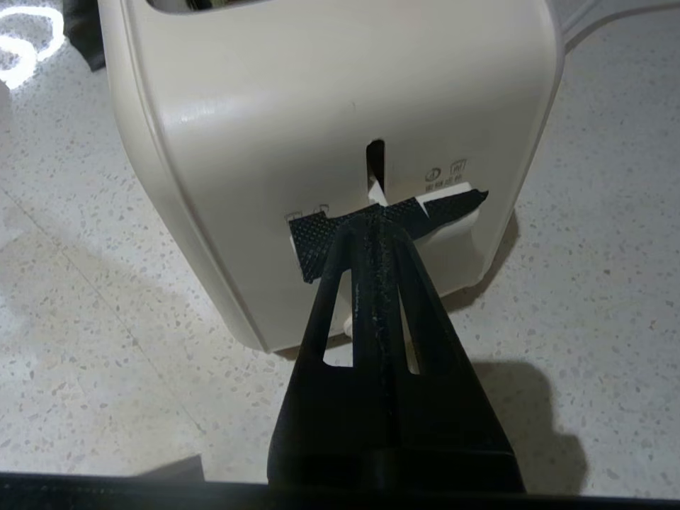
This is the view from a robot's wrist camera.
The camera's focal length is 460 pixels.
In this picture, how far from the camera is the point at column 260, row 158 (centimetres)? 11.2 cm
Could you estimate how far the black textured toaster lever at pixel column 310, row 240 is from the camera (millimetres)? 130 mm
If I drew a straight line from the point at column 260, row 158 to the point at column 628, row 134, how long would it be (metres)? 0.302 m
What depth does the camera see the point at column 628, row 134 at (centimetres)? 31.6 cm
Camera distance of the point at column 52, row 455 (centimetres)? 21.6 cm
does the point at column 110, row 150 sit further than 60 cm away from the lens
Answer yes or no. no
